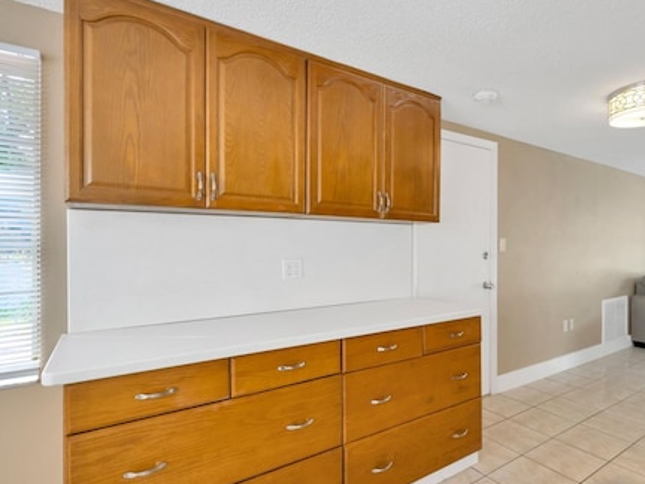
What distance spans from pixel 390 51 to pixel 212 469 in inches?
77.1

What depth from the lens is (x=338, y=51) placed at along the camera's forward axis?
191cm

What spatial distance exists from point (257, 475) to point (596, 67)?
255 cm

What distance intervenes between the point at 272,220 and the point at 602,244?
397 cm

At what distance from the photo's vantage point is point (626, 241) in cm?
424

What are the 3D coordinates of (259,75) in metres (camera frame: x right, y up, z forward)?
(-0.27, 0.76, 1.80)

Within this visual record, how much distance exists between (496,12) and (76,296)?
2094 mm

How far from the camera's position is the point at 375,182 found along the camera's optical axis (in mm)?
2090

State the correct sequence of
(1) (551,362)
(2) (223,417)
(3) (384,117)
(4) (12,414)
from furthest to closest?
(1) (551,362) > (3) (384,117) > (4) (12,414) > (2) (223,417)

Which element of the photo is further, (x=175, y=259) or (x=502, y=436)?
(x=502, y=436)

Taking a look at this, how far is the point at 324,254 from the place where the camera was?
7.32ft

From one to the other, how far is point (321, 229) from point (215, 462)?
128cm

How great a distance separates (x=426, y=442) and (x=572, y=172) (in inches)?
129

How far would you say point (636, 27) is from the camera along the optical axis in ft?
4.93

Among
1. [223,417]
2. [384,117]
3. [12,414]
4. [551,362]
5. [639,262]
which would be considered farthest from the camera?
[639,262]

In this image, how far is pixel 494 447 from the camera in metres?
2.19

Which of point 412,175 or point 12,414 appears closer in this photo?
point 12,414

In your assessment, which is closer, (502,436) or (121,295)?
(121,295)

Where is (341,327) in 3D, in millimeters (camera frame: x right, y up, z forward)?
(94, -373, 1603)

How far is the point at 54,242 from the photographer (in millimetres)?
1692

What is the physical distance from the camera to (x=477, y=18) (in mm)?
1550

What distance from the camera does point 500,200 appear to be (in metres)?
3.08

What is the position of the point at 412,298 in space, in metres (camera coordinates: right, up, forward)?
(0.65, -0.39, 2.53)
